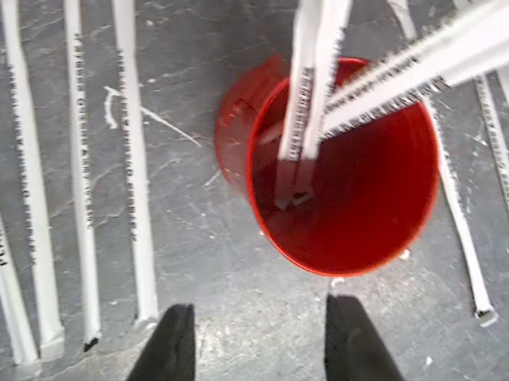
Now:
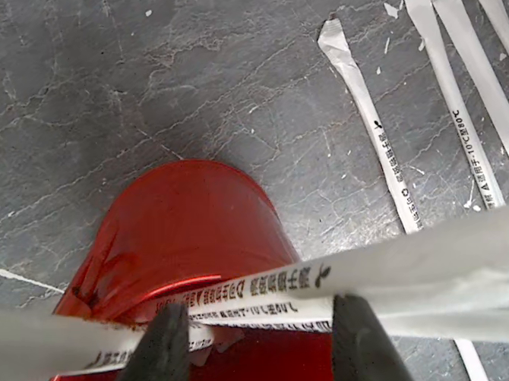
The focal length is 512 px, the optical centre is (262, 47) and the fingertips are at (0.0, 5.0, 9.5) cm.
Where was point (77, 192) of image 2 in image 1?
[212, 69]
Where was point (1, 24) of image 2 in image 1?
out of view
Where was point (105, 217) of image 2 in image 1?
[230, 90]
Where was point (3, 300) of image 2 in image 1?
[151, 135]
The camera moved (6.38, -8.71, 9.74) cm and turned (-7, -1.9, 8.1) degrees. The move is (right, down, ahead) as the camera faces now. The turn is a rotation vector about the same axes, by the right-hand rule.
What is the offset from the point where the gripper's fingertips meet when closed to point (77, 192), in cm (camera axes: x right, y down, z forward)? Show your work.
In image 1: (212, 69)
Lens distortion: small
Corrected for the turn = (212, 69) rotated by (7, 1.9, -8.1) degrees = (228, 12)
Disparity in y = 12 - 192 = -180 px
Pixels from centre = 12 - 47 = -35 px
Depth = (focal length * move down - pixels from centre * move ahead) / disparity = (512 * (-8.71) - (-35) * 9.74) / (-180) = (-4459.52 - (-340.9)) / (-180) = -4118.62 / (-180) = 22.9 cm
Right of the camera: about -8.3 cm
Down from the camera: about 6.1 cm
Offset = (right, down, depth) - fingertips = (-8.3, 6.1, 22.9) - (0.0, 5.0, 9.5) = (-8.3, 1.1, 13.4) cm
Between the fingers? no
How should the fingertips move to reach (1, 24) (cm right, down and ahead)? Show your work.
In image 1: out of view, so can't triangulate
Estimated depth: about 22.8 cm
Right of the camera = (x - centre x) * depth / focal length = (1 - 262) * 22.8 / 512 = -11.6 cm
Down from the camera = (y - centre y) * depth / focal length = (24 - 47) * 22.8 / 512 = -1.0 cm
Offset = (right, down, depth) - fingertips = (-11.6, -1.0, 22.8) - (0.0, 5.0, 9.5) = (-11.6, -6.0, 13.3) cm
Between the fingers? no
